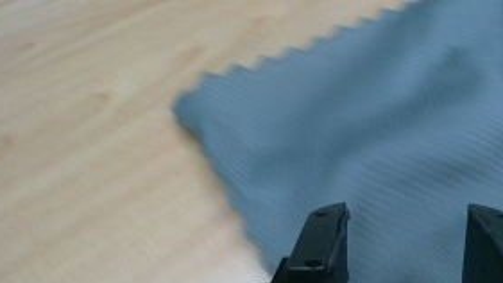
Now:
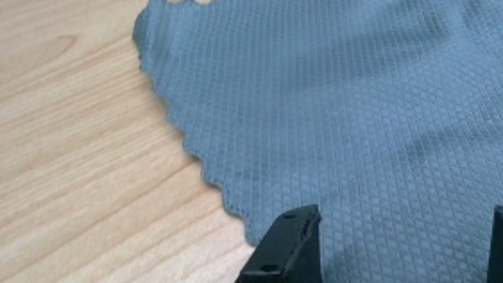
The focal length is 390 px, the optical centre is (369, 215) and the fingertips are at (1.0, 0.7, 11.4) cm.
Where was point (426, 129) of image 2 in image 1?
[454, 162]
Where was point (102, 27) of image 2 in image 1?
[131, 85]
